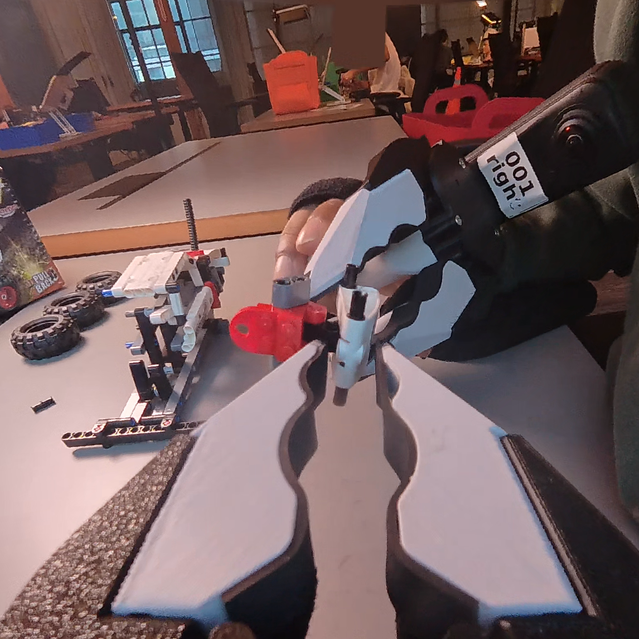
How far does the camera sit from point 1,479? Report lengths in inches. Looking through the camera, point 1,479 is about 11.8 inches away.
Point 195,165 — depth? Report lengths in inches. The z-distance from the camera to point 195,165 is 48.0 inches.
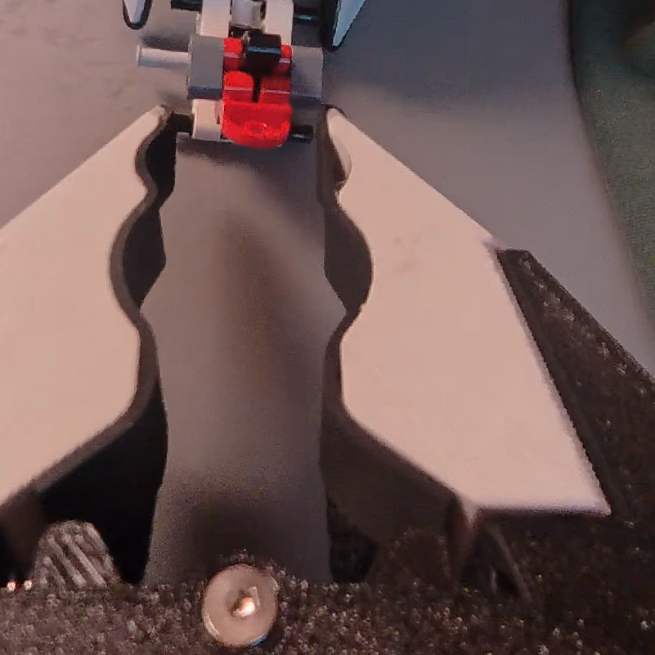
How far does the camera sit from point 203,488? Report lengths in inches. Looking through the camera, point 203,488 is about 6.2 inches away.
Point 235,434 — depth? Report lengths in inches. The z-distance from the camera to point 235,434 is 6.3 inches.
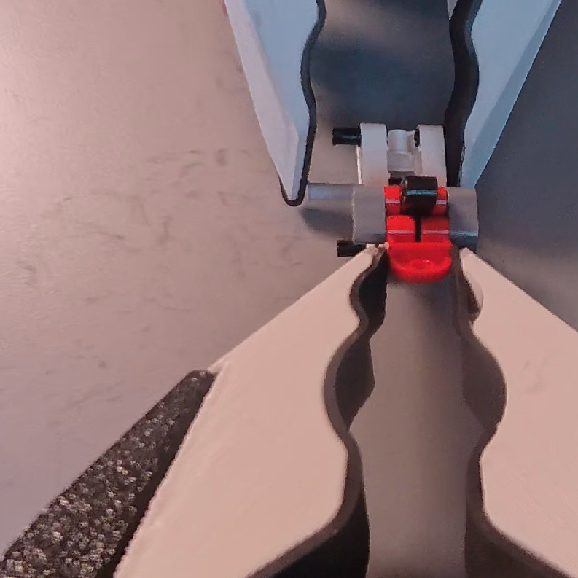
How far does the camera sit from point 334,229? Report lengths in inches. Looking through the camera, point 334,229 is about 6.9 inches away.
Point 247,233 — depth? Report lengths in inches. The z-distance from the camera to point 247,233 is 7.0 inches.
